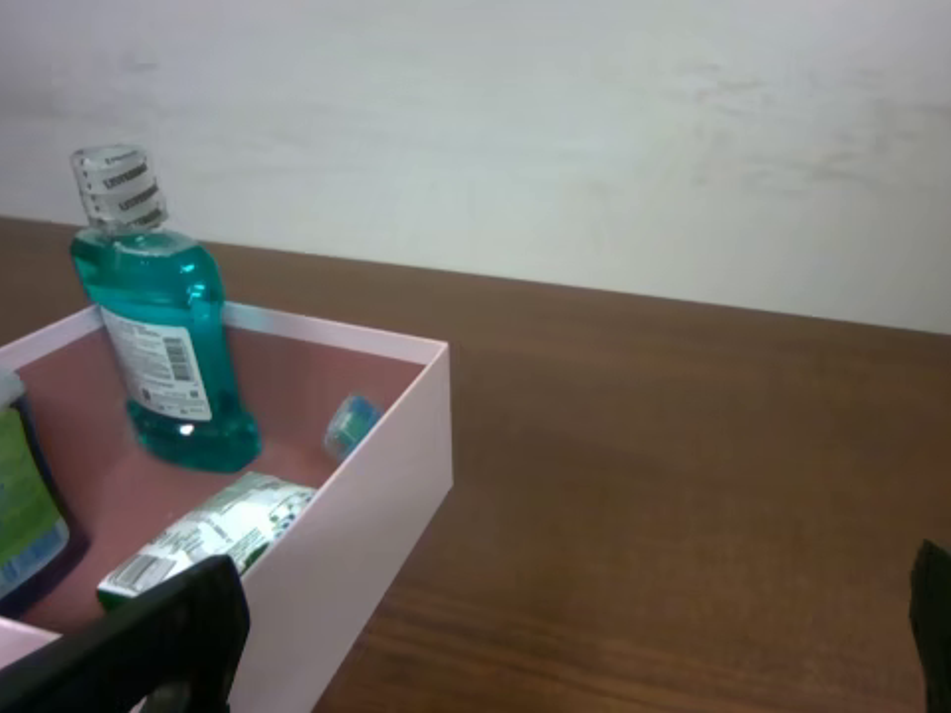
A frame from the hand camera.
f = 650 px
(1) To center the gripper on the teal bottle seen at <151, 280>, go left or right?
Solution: Left
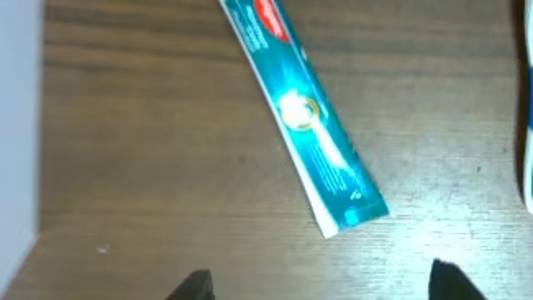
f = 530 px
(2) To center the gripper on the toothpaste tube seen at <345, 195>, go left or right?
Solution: Right
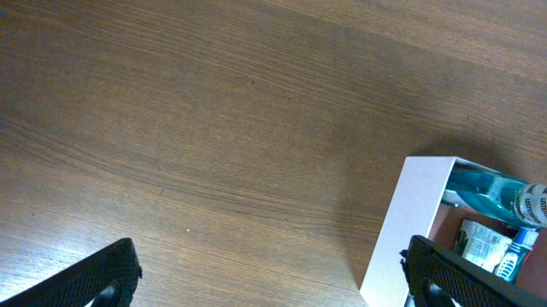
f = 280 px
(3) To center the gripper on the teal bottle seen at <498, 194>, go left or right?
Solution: Right
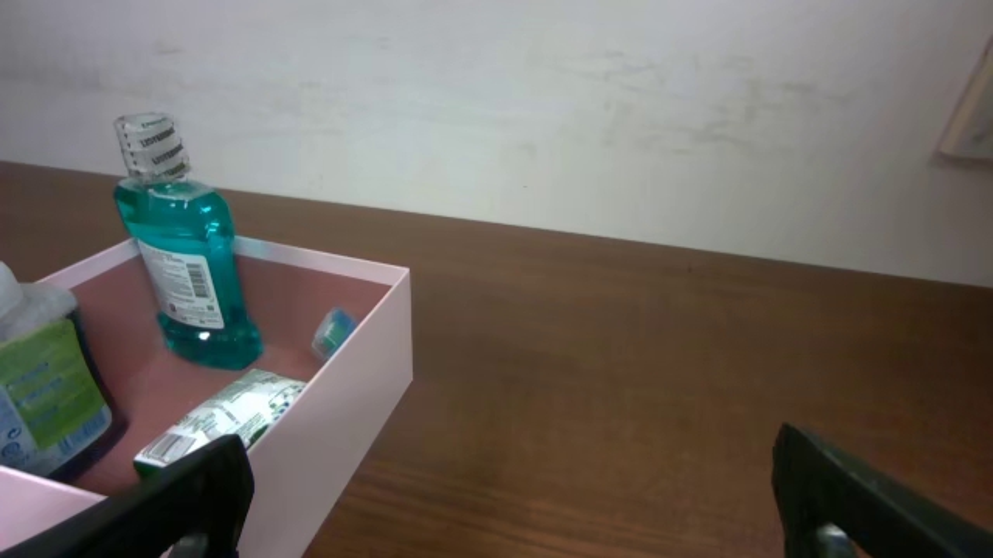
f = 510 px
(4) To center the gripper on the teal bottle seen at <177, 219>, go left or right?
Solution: Left
